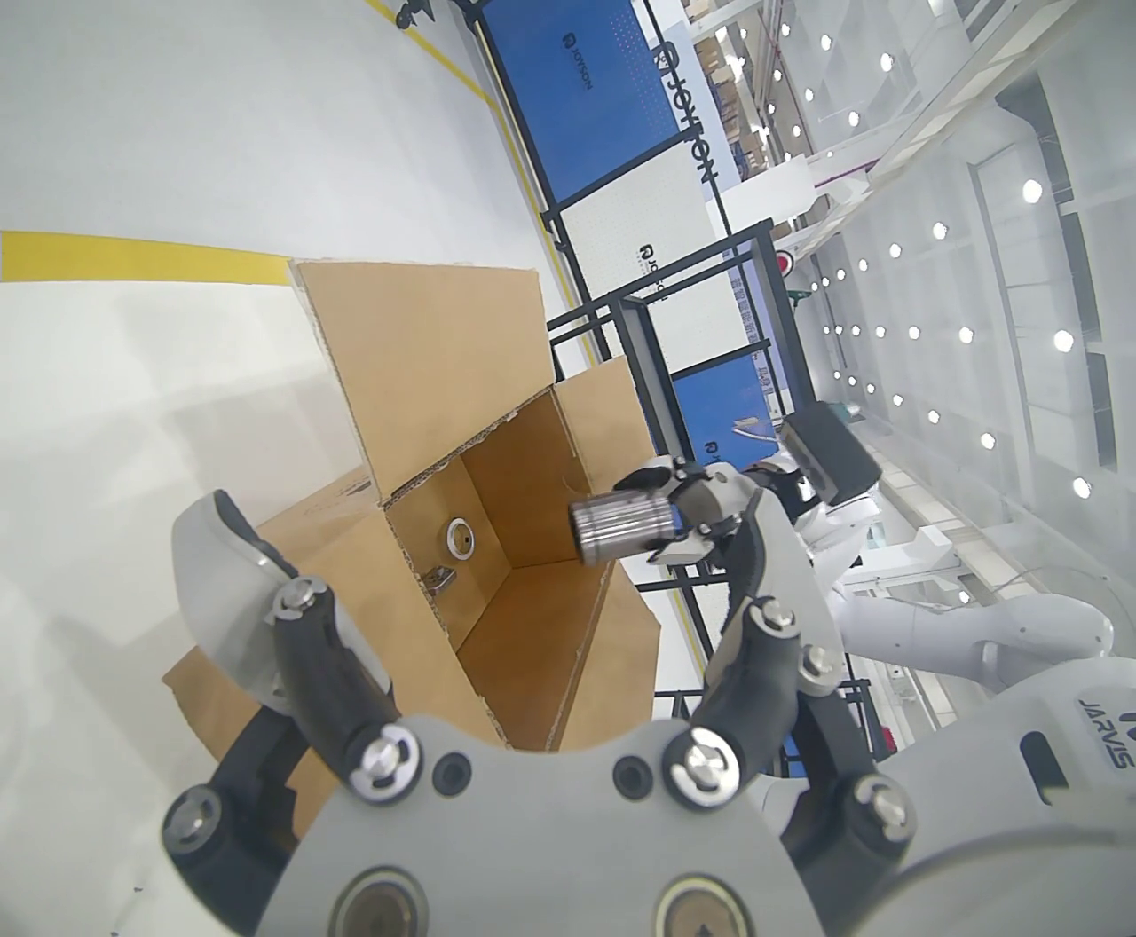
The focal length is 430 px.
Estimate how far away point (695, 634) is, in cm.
327.4
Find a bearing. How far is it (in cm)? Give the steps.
Location: (616, 530)
Opposite edges: (573, 535), (677, 511)
Apparent span = sqrt((677 - 573)**2 + (535 - 511)**2) = 107 px
Real span ~ 8.2 cm
Depth = focal length * real span / apparent span = 430 * 8.2 / 107 = 33.0 cm
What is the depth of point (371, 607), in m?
0.208
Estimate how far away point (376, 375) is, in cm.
22.0
